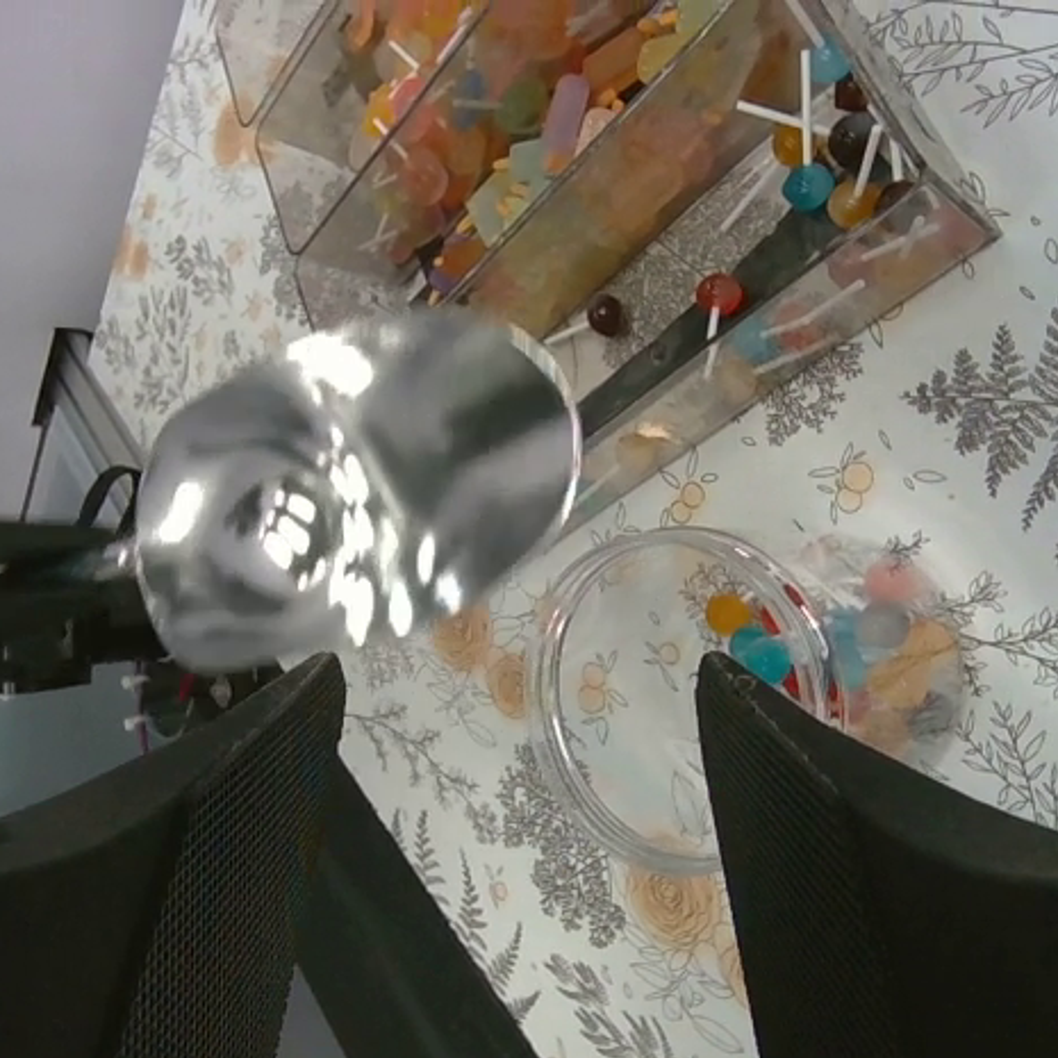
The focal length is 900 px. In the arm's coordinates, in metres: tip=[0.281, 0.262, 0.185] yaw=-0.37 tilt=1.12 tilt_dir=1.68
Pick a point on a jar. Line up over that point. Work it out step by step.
Jar: pixel (847, 626)
Going straight down, the gripper lands at: (874, 643)
Gap right in the picture ~ -0.009 m
Gap up in the picture ~ 0.005 m
Picture right, in the arm's axes = (cos(yaw), sin(yaw)) = (cos(-0.37), sin(-0.37)) = (0.932, -0.362)
Picture up, in the arm's axes = (-sin(yaw), cos(yaw)) = (0.362, 0.932)
Move = gap right * picture right + gap up * picture up = -0.009 * (0.932, -0.362) + 0.005 * (0.362, 0.932) = (-0.007, 0.008) m
New position = tip + move = (0.281, 0.262) + (-0.007, 0.008) = (0.274, 0.270) m
Distance to move = sqrt((-0.007)**2 + 0.008**2) = 0.011 m
Lined up to begin with (within 0.02 m)? 0.011 < 0.02, so yes
